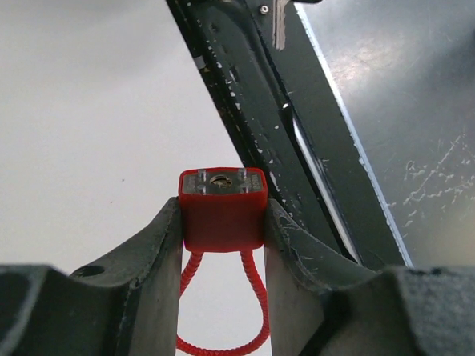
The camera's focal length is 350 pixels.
1. From this photo, how wide is the small red lock (cm)? Roughly is fine. Just the number.
3
2. I'd like the distance from the camera to the small red lock. Use cm. Roughly is fine. Just the number.
13
